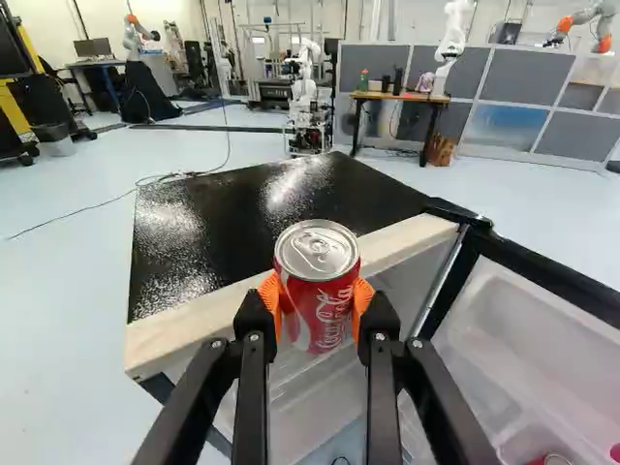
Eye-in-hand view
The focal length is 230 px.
Quick one: the spot at 80,312 nearer the lens than the spot at 294,129?
Answer: yes
What's the z-distance of the spot at 448,180 from the camera?
Answer: 2.55 m
Calculate the distance from the spot at 294,129 to the spot at 423,96.
Answer: 1.54 m
What's the depth of the spot at 341,413 in this frame?
Answer: 0.73 m
So how far away from us is the spot at 423,96 in this picture?
Answer: 2.54 m
Depth of the spot at 393,225 from the viewer?
Answer: 0.35 m
Could you estimate how far the spot at 479,69 is from the camera?
Answer: 2.64 m
